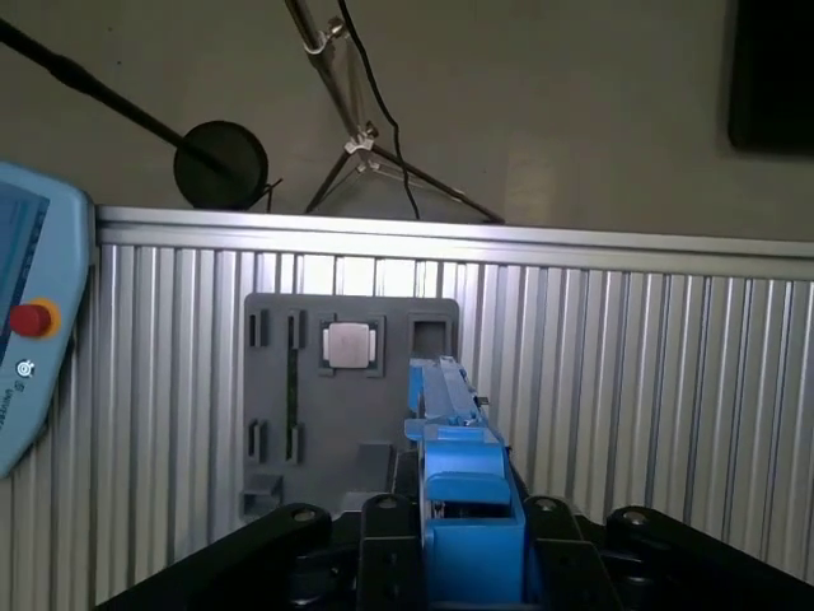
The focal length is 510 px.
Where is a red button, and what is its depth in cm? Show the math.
Pixel: (29, 318)
Edges: (30, 304), (30, 336)
Apparent size = 336 − 304 = 32 px
Real size ≈ 2.8 cm
Distance from the camera = focal length × real size / apparent size = 510 × 2.8 / 32 = 44.6 cm
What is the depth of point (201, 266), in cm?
49.2
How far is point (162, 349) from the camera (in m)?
0.491
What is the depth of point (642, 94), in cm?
129.3
